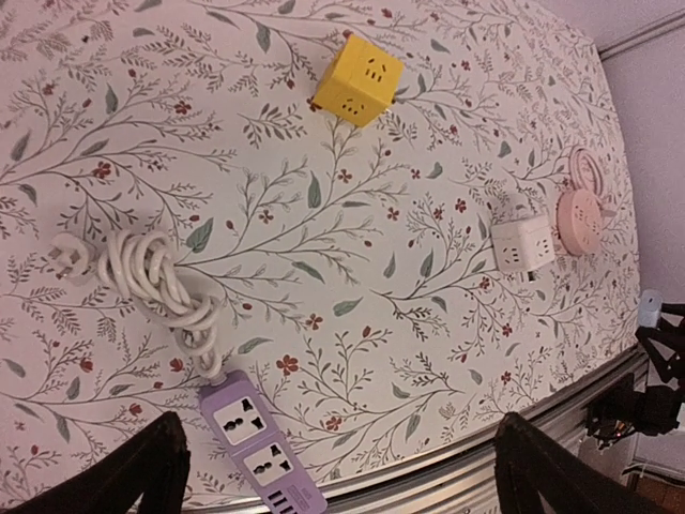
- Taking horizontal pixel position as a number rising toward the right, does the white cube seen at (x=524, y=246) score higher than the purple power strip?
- Yes
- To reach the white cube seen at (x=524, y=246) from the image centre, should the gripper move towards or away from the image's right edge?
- Towards
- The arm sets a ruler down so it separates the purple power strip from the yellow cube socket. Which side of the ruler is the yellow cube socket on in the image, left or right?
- Right
